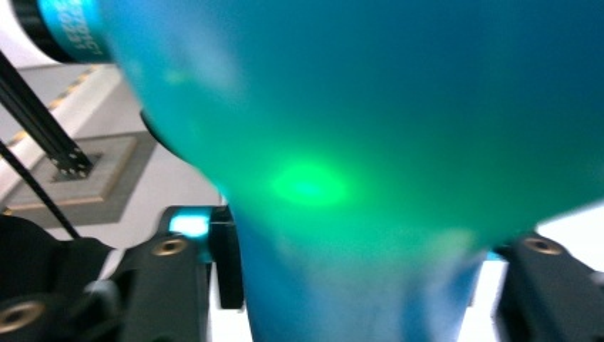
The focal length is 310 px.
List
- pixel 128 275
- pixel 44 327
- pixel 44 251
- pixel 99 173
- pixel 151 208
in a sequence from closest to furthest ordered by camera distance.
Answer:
pixel 44 327 → pixel 128 275 → pixel 44 251 → pixel 151 208 → pixel 99 173

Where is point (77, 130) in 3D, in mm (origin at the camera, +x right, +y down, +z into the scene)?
(-1443, -258, 1981)

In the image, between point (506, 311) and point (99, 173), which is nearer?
point (506, 311)

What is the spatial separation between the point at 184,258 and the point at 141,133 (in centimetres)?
188.8

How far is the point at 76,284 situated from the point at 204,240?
318mm

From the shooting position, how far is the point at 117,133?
1795mm

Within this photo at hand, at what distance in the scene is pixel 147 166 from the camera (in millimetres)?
1482

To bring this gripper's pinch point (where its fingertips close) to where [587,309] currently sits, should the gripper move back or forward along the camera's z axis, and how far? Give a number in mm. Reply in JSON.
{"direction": "back", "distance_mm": 57}

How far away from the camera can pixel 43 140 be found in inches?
54.32

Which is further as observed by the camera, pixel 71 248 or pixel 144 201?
pixel 144 201

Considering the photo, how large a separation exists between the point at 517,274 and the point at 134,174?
160.3 cm

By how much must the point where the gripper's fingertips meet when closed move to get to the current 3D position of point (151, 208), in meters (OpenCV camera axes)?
(-0.616, 0.149, 1.139)

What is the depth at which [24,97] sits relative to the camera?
50.58 inches

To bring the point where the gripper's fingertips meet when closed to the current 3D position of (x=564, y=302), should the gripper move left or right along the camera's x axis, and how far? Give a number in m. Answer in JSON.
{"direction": "right", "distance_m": 0.039}

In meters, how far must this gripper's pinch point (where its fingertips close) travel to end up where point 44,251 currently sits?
0.359

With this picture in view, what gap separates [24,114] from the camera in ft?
4.259

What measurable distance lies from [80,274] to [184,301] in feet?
1.144

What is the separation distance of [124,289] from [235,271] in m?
0.030

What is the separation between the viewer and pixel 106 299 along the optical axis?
64 millimetres

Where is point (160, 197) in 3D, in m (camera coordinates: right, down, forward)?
(-0.596, 0.114, 1.303)

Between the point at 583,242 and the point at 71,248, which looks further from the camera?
the point at 71,248

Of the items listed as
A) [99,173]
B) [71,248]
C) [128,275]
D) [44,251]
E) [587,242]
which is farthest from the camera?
[99,173]

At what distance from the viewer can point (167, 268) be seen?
2.53 inches

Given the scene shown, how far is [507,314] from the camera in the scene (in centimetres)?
6.7

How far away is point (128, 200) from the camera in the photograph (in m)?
1.304

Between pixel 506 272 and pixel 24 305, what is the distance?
95mm

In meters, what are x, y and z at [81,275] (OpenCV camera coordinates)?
(-0.228, 0.110, 0.319)
